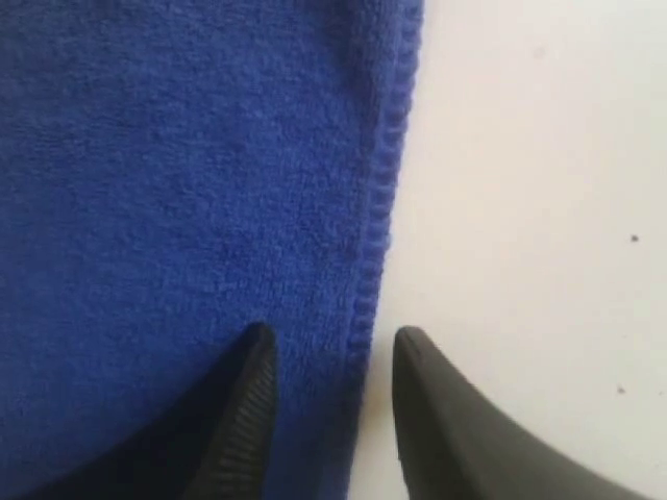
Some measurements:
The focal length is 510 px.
L/R offset from the fingertips to the towel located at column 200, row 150: Left: 3.3 cm.
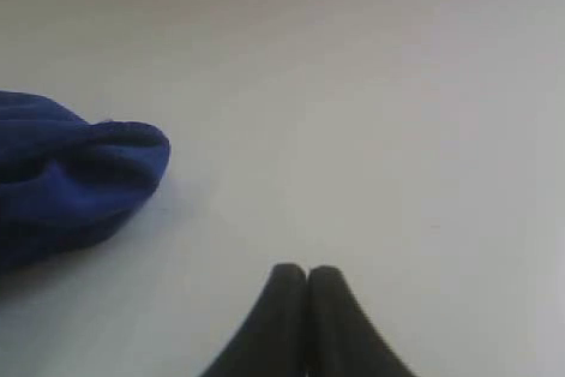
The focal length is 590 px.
L/R offset from the fingertips to the cloth located at column 19, row 149: Left: 13.4 cm.
